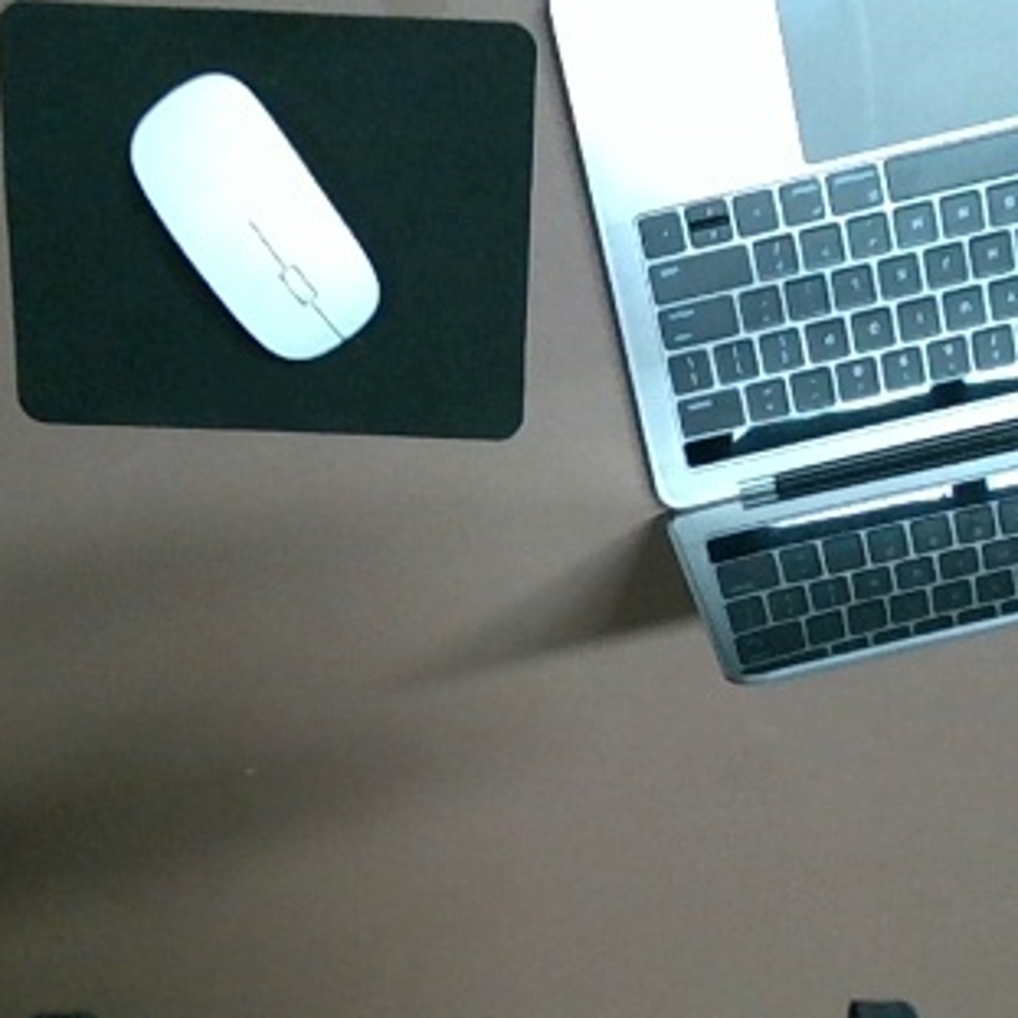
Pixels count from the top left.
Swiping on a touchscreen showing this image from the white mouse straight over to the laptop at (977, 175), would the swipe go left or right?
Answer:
right
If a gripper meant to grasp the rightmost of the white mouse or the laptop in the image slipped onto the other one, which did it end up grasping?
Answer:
the white mouse
